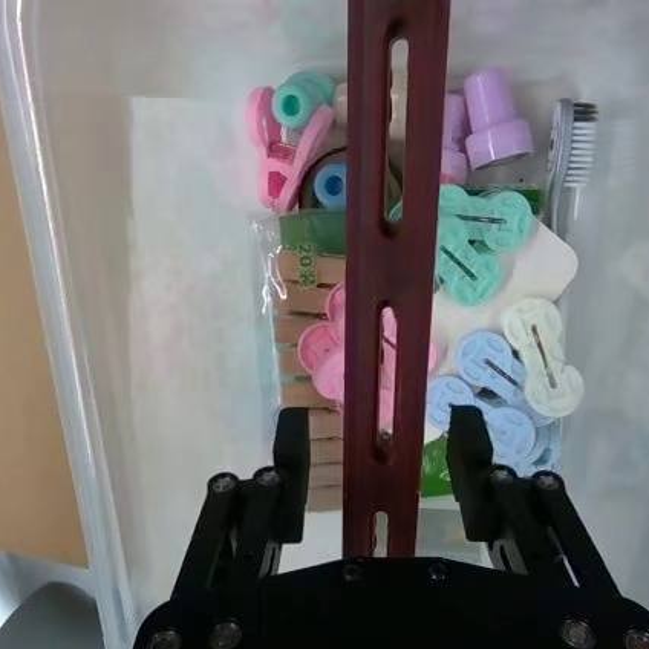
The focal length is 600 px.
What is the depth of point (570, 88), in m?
0.254
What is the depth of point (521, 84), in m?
0.256
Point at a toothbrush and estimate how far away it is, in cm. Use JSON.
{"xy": [574, 118], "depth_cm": 25.1}
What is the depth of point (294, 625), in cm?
11.1
